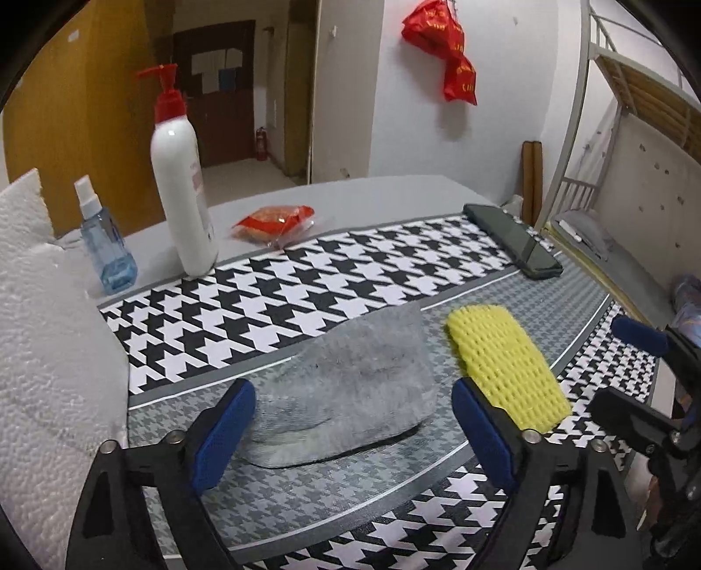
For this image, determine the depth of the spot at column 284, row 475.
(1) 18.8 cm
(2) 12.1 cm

(2) 12.1 cm

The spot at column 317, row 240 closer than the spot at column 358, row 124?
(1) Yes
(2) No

(1) Yes

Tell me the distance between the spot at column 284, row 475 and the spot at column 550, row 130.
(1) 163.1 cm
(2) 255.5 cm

(2) 255.5 cm

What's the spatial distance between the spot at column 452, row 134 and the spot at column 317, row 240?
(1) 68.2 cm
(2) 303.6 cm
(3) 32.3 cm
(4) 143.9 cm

(4) 143.9 cm

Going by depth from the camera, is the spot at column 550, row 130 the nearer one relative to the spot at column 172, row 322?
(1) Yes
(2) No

(2) No

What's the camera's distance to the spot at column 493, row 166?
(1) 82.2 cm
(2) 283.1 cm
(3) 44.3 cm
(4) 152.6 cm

(4) 152.6 cm

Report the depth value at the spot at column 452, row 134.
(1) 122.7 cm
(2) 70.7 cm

(1) 122.7 cm

